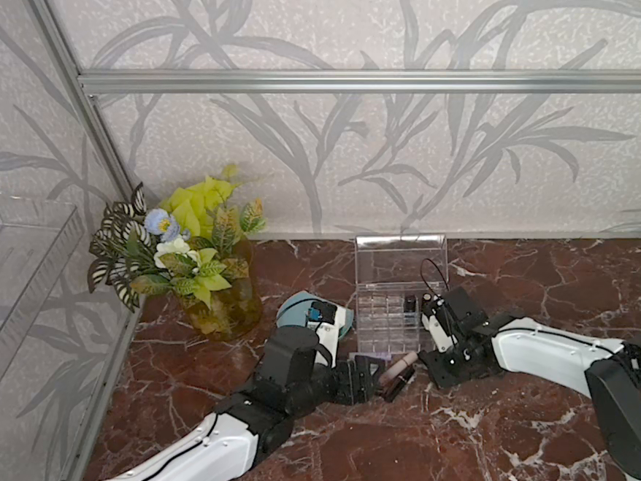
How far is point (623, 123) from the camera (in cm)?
106.1
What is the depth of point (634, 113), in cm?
104.4
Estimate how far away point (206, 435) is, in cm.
56.7
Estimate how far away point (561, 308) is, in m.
1.107
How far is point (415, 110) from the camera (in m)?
1.036
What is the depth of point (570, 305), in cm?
111.7
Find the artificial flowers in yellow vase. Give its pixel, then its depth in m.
(191, 244), 0.903 m
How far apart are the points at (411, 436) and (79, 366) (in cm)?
63.2
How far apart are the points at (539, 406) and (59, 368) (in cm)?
85.2
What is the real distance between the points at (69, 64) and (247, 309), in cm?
52.3
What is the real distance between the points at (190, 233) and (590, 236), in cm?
88.6
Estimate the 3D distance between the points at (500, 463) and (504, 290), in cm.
38.4
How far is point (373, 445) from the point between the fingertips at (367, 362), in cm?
16.4
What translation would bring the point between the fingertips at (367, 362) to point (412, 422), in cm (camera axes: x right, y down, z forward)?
7.6, 12.0, 8.8
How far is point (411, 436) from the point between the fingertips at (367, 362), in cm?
17.4
